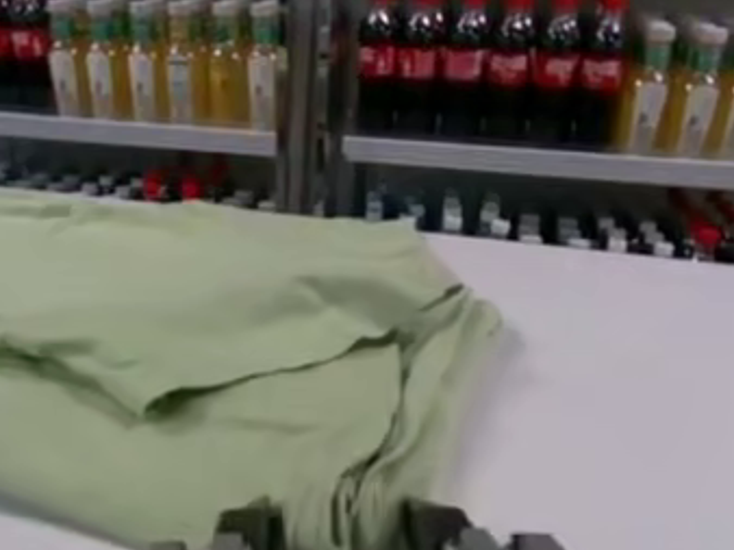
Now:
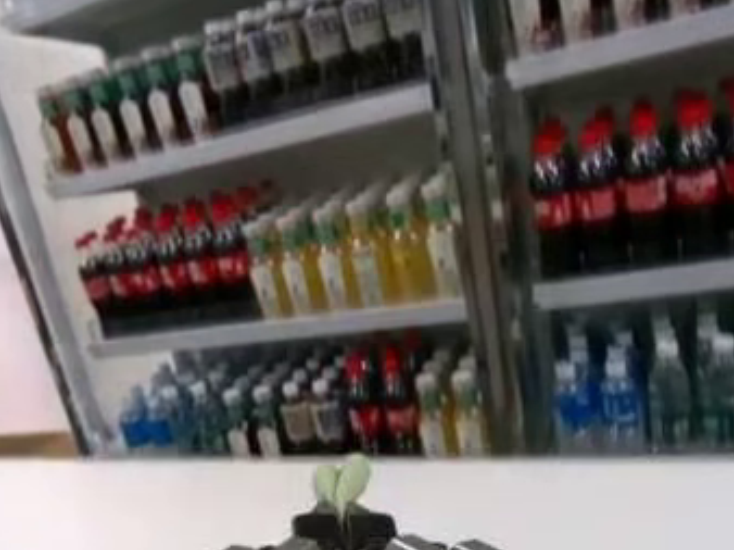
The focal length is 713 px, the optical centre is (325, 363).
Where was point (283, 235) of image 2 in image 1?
[93, 21]
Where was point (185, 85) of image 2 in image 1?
out of view
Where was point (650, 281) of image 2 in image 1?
[452, 153]
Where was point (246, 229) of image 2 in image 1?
[51, 3]
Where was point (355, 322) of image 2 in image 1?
[159, 138]
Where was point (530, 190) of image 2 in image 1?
[359, 35]
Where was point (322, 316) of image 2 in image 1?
[125, 123]
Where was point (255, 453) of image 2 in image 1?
hidden
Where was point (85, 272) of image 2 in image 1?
out of view
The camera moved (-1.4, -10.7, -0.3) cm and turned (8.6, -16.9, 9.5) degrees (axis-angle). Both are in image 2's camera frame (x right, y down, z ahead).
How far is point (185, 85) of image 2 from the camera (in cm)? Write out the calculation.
Match in image 1: out of view, so can't triangulate
Depth by eye ~ 135.4 cm
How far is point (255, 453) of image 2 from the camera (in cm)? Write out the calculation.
Match in image 1: hidden, so can't triangulate
Depth by eye ~ 154.2 cm
